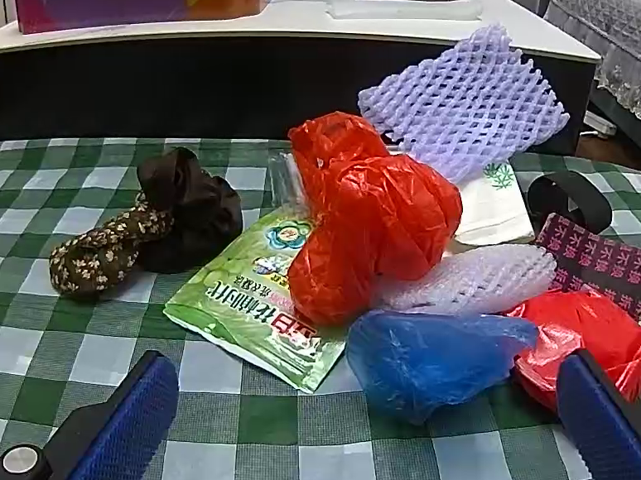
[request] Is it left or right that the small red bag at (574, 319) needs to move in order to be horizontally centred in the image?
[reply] Left.
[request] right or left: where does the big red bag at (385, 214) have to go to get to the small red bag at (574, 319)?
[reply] Right.
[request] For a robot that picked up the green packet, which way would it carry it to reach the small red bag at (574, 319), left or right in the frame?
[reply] Right.
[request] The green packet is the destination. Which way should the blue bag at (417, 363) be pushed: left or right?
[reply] Left.
